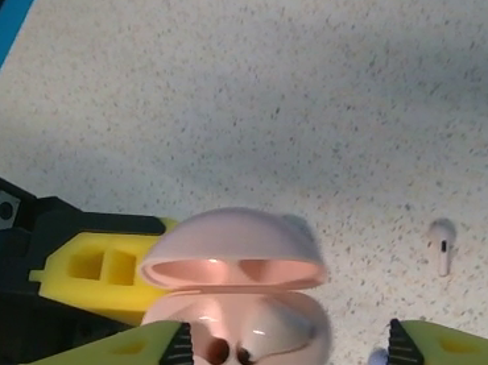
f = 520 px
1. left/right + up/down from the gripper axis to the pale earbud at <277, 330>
It's 0.2cm to the left and 2.1cm down in the gripper's frame.
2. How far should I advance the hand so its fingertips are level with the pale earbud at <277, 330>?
Close to 2.5cm.
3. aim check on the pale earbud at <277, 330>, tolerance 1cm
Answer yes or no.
No
